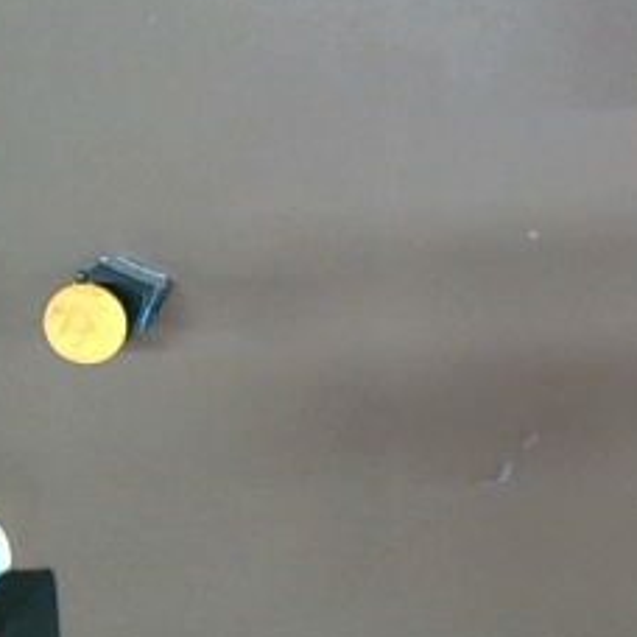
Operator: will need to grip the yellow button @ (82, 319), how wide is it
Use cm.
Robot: Approximately 4.0 centimetres.
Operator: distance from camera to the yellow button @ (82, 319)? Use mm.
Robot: Approximately 512 millimetres.
